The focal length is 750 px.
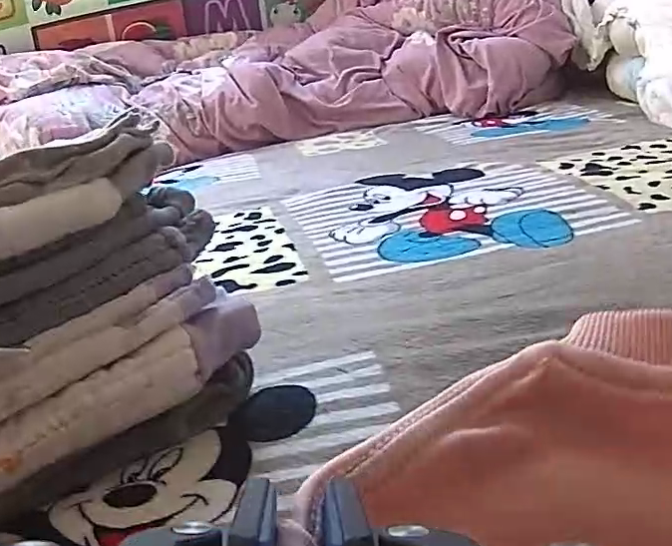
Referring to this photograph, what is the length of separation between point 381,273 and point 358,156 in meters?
0.525

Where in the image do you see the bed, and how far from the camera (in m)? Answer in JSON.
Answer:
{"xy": [495, 300], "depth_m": 0.543}

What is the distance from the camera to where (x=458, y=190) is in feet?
2.848

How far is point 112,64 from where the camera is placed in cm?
147.2

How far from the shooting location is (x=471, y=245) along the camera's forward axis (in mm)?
672

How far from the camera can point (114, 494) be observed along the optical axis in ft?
1.232

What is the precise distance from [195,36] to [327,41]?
13.34 inches

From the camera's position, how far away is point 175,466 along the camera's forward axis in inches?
15.52

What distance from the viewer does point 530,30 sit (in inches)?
53.63

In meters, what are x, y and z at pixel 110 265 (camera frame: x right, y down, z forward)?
(-0.127, -0.005, 0.409)

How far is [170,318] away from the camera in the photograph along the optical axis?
0.409m

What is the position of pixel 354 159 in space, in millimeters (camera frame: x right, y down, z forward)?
(28, -171, 1113)

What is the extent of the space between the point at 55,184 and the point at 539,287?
355 millimetres

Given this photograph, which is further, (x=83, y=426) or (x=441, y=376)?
(x=441, y=376)

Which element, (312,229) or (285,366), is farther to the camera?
(312,229)

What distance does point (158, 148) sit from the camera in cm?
43.1

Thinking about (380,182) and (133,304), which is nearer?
(133,304)

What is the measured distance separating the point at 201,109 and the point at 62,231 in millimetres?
976
